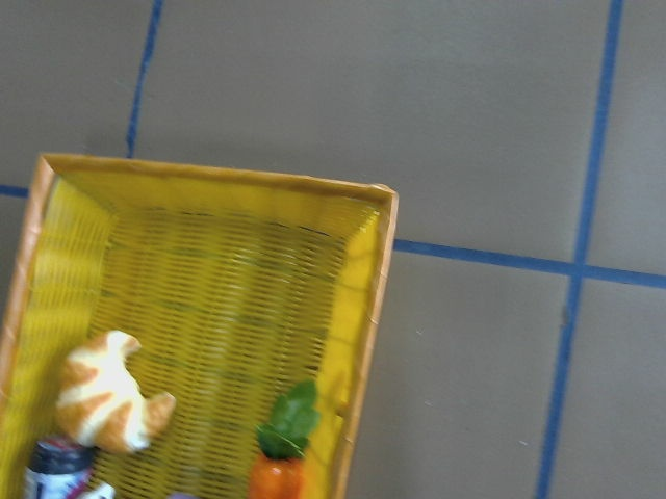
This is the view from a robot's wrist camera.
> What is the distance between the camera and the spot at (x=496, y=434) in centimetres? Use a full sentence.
From the lens, the spot at (x=496, y=434) is about 37.8 cm away.
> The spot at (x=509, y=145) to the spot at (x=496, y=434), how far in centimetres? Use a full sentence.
The segment joining the spot at (x=509, y=145) and the spot at (x=496, y=434) has a length of 23.1 cm.
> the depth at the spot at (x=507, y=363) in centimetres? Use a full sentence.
The depth at the spot at (x=507, y=363) is 38.0 cm.
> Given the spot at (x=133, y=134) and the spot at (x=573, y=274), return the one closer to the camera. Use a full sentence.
When the spot at (x=133, y=134) and the spot at (x=573, y=274) are compared by distance to the camera, the closer is the spot at (x=573, y=274).
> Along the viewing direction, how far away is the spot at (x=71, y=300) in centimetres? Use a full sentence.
The distance between the camera and the spot at (x=71, y=300) comes out to 41.0 cm.
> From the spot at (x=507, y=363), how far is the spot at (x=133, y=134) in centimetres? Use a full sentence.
The real-world distance between the spot at (x=507, y=363) and the spot at (x=133, y=134) is approximately 38.3 cm.
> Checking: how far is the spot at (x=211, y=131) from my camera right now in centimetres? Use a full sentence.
As far as I can tell, the spot at (x=211, y=131) is 43.4 cm from the camera.
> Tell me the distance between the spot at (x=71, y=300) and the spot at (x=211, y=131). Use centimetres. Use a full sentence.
The spot at (x=211, y=131) lies at a distance from the spot at (x=71, y=300) of about 19.0 cm.
